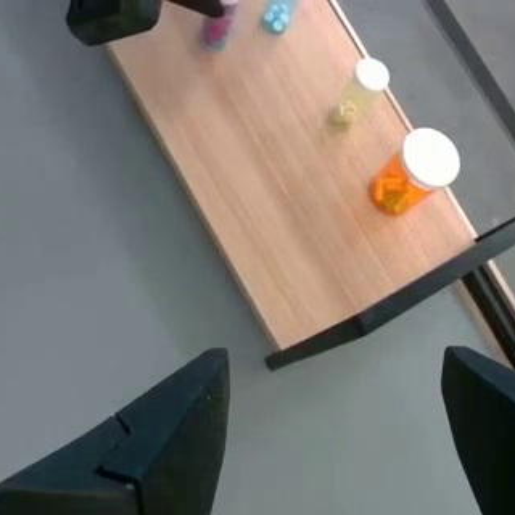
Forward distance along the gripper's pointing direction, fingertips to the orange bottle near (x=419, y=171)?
27.0 cm.
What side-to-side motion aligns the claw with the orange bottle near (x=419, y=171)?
7.3 cm right.
